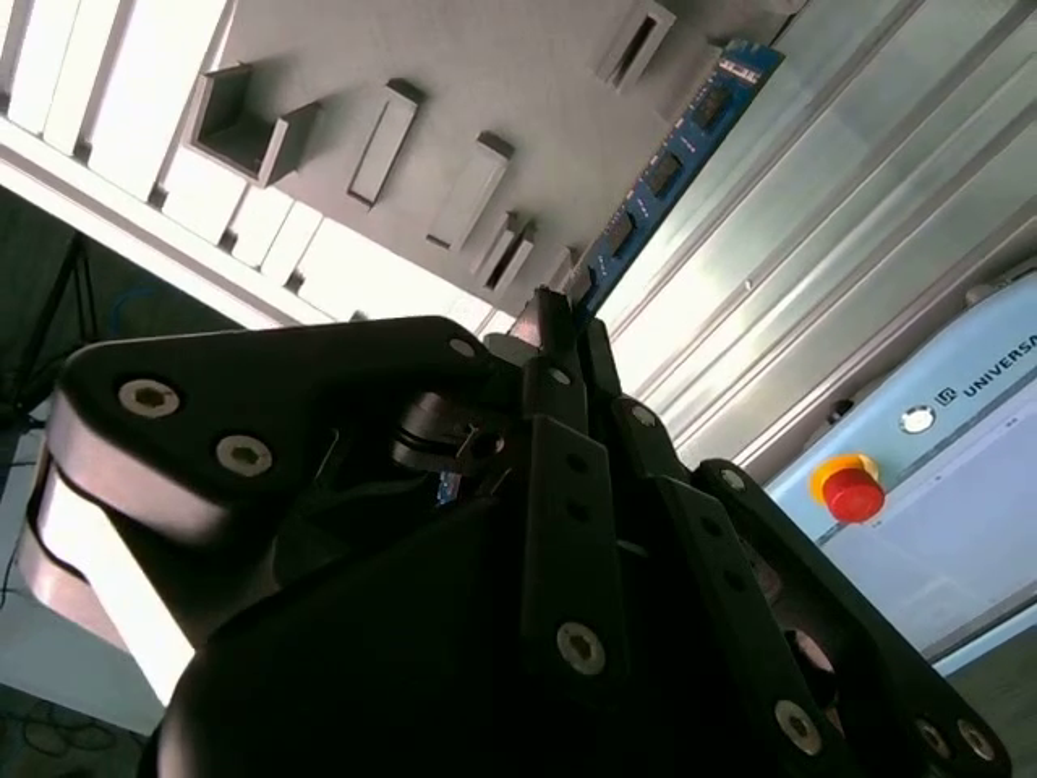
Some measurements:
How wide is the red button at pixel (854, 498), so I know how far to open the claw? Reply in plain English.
It's about 0.027 metres across.

